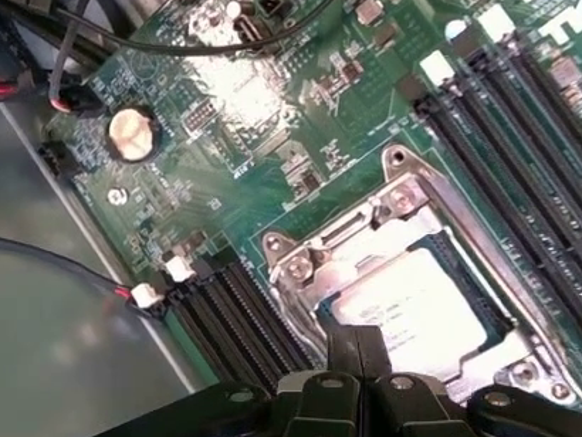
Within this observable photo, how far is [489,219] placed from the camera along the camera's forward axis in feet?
0.583

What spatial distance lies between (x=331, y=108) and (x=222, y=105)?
42mm

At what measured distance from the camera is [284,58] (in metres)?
0.193

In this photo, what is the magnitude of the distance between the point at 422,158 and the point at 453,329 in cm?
5.8

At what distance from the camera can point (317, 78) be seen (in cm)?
19.0

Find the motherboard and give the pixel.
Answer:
(270, 97)

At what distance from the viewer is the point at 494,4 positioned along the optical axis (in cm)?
16.5

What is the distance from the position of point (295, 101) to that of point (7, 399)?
0.131 m

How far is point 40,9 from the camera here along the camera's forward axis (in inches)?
6.91

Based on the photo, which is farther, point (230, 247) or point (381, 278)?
point (230, 247)

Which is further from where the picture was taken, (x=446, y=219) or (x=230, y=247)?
(x=230, y=247)

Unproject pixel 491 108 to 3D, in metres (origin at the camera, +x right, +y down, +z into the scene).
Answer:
(0.062, -0.034, 0.170)

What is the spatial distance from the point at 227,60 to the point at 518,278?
12.5cm

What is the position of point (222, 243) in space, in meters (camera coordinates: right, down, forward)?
(-0.026, 0.009, 0.219)

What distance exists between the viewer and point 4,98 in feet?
0.661

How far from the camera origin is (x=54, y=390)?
18.5cm

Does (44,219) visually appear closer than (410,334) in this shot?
No

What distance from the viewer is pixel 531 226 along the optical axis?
17.3 centimetres
